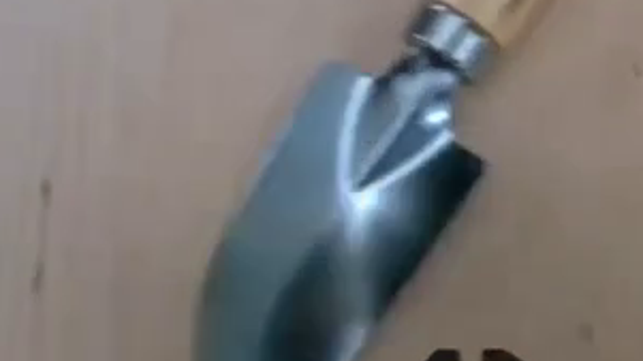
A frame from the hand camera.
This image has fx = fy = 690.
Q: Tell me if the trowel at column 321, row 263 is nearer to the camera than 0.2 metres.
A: Yes
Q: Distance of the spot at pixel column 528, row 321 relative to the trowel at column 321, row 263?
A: Roughly 0.038 metres
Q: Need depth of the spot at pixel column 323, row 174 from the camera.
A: Roughly 0.117 metres
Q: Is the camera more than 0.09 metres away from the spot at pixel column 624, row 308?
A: Yes
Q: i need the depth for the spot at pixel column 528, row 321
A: Roughly 0.117 metres
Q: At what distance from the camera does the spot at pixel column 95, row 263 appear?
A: Roughly 0.132 metres
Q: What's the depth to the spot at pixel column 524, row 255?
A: Roughly 0.118 metres
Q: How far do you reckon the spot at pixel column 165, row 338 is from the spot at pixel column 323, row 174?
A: Roughly 0.043 metres
